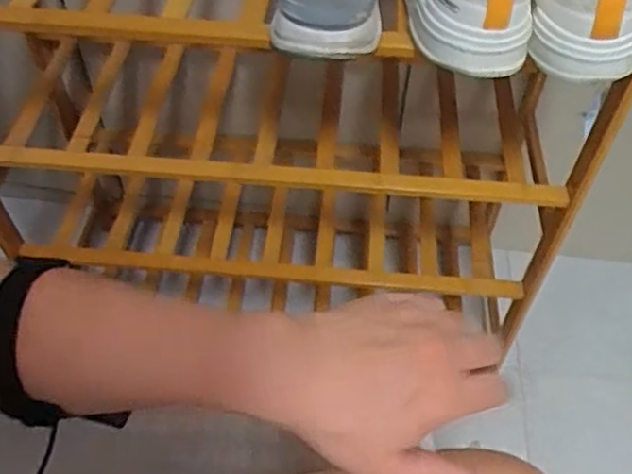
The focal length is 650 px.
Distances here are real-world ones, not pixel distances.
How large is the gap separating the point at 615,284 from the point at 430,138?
44.9 centimetres

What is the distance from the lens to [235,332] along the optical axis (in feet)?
1.23

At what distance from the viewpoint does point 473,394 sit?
1.334ft

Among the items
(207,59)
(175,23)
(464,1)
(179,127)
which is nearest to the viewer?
(464,1)

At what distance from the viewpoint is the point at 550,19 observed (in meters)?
0.51

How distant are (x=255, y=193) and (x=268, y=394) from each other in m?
0.77

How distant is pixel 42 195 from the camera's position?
124.5cm

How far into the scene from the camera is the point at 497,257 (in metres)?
1.22

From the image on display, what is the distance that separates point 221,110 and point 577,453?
0.75 meters

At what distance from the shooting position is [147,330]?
1.242 feet

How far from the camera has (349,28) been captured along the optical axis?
50.8cm

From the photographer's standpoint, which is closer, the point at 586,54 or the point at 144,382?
the point at 144,382

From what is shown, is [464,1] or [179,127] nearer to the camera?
[464,1]

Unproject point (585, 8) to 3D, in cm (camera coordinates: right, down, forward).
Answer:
(20.1, -17.0, 46.8)

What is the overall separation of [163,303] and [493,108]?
688 mm

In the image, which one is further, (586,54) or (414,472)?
(586,54)

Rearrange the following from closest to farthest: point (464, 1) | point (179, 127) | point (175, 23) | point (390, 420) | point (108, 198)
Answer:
point (390, 420) < point (464, 1) < point (175, 23) < point (179, 127) < point (108, 198)

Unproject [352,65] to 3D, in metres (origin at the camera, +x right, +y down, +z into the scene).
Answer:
(0.050, -0.233, 0.869)

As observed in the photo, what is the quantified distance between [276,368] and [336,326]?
4.3 centimetres

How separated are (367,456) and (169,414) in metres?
0.70

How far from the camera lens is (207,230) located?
120.1cm

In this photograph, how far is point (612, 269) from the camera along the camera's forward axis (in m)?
1.16

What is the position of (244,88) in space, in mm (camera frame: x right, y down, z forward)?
(-99, -207, 893)
